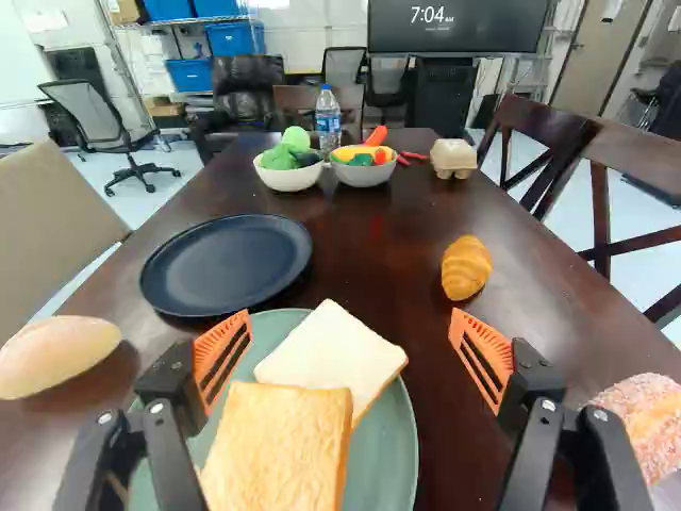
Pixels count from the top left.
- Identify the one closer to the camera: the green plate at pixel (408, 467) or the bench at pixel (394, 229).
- the green plate
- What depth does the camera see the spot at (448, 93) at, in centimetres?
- 273 centimetres
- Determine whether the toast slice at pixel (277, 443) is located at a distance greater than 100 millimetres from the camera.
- yes
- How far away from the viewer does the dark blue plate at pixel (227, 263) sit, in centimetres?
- 41 centimetres
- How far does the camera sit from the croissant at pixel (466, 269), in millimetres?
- 341 millimetres
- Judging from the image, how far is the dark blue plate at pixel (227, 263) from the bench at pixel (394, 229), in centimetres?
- 30 centimetres
